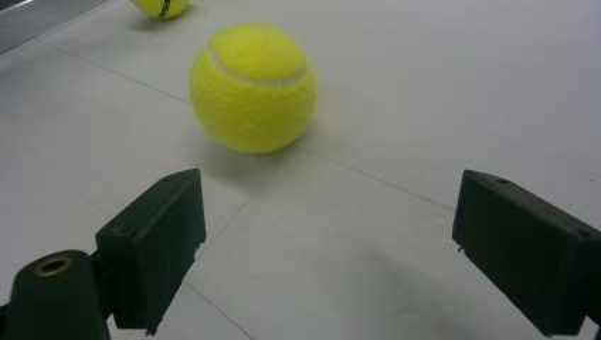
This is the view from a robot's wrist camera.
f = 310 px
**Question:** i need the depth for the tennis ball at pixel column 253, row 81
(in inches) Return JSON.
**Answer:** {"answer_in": 5.5}

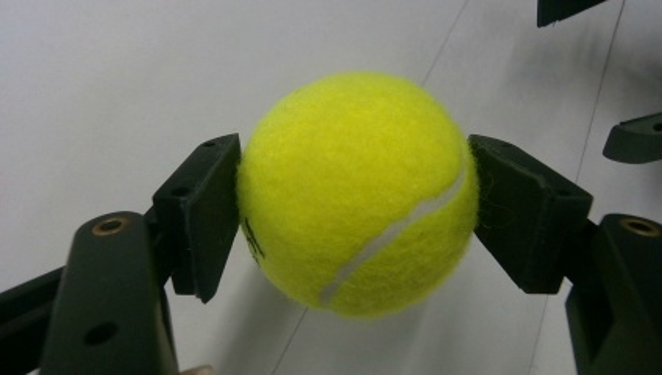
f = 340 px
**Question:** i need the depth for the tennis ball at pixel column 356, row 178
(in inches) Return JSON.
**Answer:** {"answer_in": 3.0}

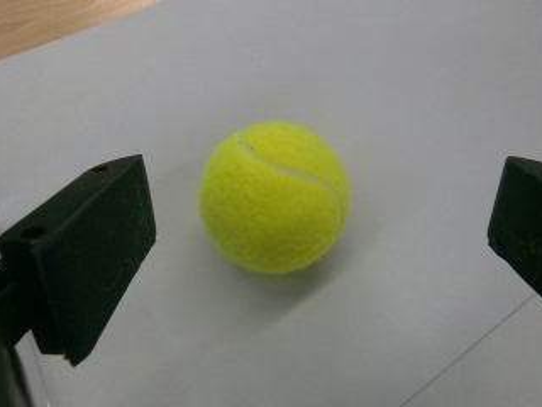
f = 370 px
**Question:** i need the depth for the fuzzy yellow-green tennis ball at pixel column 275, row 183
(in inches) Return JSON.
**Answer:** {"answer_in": 5.3}

